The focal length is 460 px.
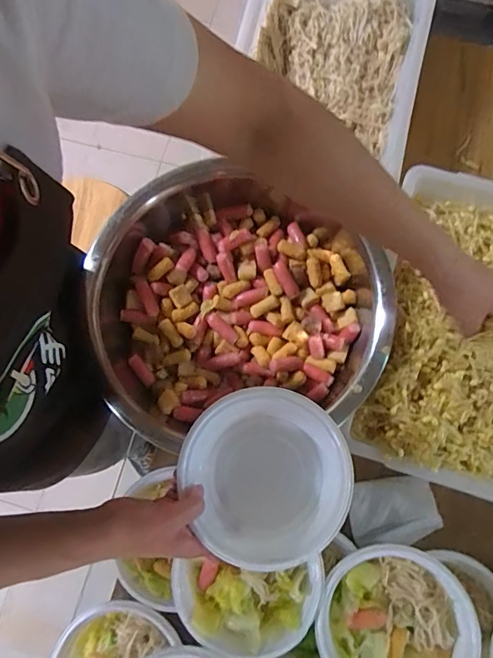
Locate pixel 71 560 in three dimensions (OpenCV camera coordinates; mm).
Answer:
(-147, 194, 390)

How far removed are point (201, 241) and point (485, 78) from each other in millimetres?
636

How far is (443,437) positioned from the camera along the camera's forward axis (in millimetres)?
550

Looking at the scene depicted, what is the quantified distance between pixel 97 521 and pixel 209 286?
1.133ft

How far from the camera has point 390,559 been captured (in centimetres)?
52.2

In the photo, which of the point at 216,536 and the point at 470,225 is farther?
the point at 470,225

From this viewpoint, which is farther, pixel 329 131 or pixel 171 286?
pixel 171 286

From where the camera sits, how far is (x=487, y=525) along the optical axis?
0.65 meters

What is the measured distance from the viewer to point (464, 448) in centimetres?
55.5

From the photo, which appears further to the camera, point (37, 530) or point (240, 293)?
point (240, 293)

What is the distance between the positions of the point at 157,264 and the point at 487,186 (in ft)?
1.51

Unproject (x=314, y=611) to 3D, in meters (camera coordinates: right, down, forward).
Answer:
(0.075, 0.313, 0.514)

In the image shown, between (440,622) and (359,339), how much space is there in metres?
0.33

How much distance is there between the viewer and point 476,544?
65.2cm

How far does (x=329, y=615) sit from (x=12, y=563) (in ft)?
1.13

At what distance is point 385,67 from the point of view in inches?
28.34

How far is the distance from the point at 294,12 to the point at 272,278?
17.48 inches

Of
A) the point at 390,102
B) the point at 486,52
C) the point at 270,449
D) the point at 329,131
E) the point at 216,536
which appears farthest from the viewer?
the point at 486,52

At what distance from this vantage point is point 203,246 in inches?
25.67

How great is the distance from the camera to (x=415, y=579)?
509 millimetres

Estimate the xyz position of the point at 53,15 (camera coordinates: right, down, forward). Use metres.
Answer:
(-0.094, -0.154, 0.228)

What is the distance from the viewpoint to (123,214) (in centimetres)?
59.5

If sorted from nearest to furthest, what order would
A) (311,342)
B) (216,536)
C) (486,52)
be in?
1. (216,536)
2. (311,342)
3. (486,52)
